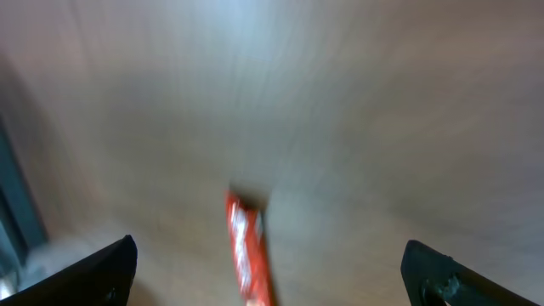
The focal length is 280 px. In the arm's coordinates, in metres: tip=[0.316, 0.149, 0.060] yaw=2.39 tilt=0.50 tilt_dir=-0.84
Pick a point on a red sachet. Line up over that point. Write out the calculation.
Red sachet: at (244, 218)
Where the gripper would land: (334, 169)
Gap right in the picture ≈ -0.061 m
Gap up in the picture ≈ -0.052 m
Picture right, in the arm's axes = (cos(yaw), sin(yaw)) = (cos(2.39), sin(2.39)) = (-0.731, 0.683)
Picture up, in the arm's axes = (-sin(yaw), cos(yaw)) = (-0.683, -0.731)
Move = gap right × picture right + gap up × picture up = -0.061 × (-0.731, 0.683) + (-0.052) × (-0.683, -0.731) = (0.080, -0.004) m
New position = tip + move = (0.316, 0.149) + (0.080, -0.004) = (0.396, 0.145) m
Distance to move = √(0.080² + (-0.004)²) = 0.080 m
Lined up to begin with (within 0.02 m)? 0.080 ≥ 0.02, so no
